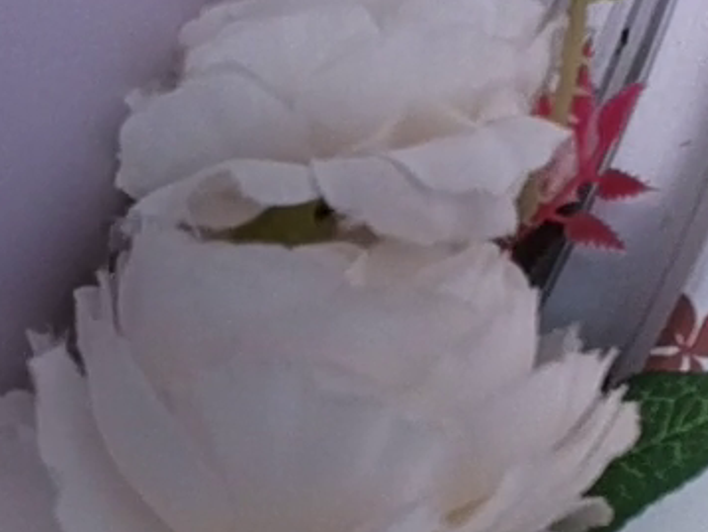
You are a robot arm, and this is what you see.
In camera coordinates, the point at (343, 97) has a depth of 72 mm.
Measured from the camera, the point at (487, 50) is 73 mm away.
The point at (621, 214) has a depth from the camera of 96 mm.
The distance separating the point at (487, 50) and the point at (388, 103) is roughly 13 mm.
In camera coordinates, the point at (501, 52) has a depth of 73 mm.
